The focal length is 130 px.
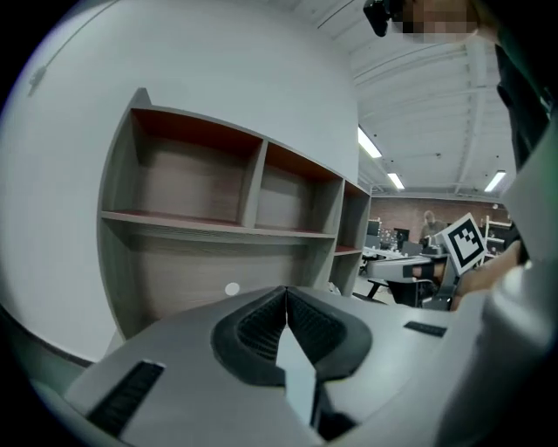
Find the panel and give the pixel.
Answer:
(299,377)

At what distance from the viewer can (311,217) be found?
1.806 ft

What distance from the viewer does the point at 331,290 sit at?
1.769 ft

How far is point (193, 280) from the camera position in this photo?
33.7 centimetres

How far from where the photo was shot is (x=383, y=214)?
3873 millimetres

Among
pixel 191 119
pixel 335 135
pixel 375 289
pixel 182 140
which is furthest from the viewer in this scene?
pixel 375 289

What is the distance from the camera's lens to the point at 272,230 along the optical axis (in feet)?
1.014

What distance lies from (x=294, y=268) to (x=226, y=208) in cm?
35.9

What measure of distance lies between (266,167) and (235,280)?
1.294ft

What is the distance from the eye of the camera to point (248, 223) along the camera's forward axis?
28.2cm

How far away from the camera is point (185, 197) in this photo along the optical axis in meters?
0.307

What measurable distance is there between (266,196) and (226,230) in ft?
0.711

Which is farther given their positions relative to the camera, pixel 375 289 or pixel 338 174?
pixel 375 289

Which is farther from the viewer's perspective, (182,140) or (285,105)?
(285,105)

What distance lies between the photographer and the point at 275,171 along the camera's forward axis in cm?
43.8

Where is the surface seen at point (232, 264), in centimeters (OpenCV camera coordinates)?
(-15.7, 13.5, 39.8)

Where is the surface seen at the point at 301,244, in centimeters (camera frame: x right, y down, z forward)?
(8.2, 9.0, 53.5)

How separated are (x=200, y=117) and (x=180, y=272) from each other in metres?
0.395
